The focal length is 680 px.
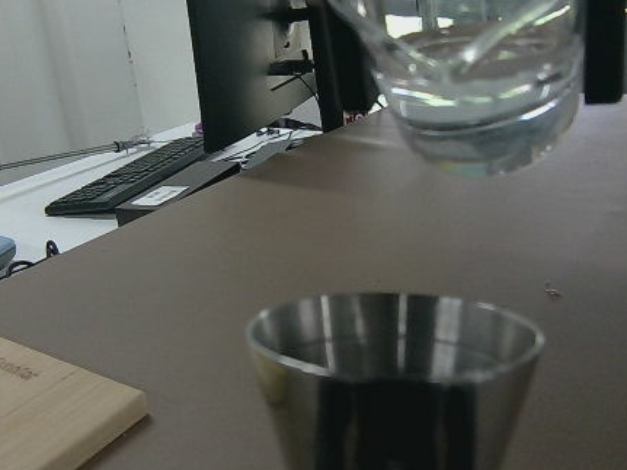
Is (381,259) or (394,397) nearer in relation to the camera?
(394,397)

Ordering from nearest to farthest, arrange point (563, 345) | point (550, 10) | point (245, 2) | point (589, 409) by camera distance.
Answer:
point (550, 10), point (589, 409), point (563, 345), point (245, 2)

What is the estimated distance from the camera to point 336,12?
0.441 ft

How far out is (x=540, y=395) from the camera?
16.47 inches

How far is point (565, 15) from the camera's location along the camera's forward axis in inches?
4.62

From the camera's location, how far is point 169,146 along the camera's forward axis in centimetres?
148.2

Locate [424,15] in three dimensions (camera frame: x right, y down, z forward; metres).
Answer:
(0.020, -0.040, 0.120)

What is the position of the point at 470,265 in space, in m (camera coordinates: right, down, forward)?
(0.138, 0.027, 0.596)

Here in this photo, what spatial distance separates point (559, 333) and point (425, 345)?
0.393m

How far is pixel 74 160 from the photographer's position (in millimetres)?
1631

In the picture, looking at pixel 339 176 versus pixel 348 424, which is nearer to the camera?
pixel 348 424

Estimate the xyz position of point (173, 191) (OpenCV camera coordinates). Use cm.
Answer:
(-21.0, -6.6, 102.1)

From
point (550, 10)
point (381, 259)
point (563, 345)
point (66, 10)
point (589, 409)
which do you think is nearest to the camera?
point (550, 10)

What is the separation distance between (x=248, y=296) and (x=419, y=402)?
1.645 feet

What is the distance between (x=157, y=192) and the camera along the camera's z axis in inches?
40.23

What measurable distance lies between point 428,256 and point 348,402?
54.2 cm

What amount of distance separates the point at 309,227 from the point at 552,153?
0.366 metres

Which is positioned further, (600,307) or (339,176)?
(339,176)

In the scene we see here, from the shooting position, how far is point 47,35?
98.28 inches

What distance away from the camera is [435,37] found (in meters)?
0.119

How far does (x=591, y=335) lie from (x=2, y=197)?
1.177 meters

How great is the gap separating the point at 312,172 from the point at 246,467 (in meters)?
0.563

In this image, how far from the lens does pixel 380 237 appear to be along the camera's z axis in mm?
674
